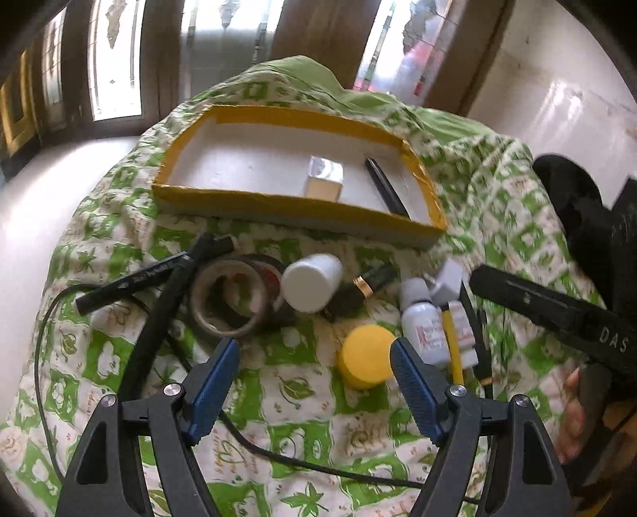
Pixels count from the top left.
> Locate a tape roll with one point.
<229, 296>
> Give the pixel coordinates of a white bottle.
<313, 280>
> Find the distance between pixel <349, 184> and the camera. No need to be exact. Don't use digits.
twenty-eight centimetres
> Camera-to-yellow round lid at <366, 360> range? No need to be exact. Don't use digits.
fifteen centimetres
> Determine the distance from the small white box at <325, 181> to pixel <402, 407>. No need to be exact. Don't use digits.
twenty-one centimetres
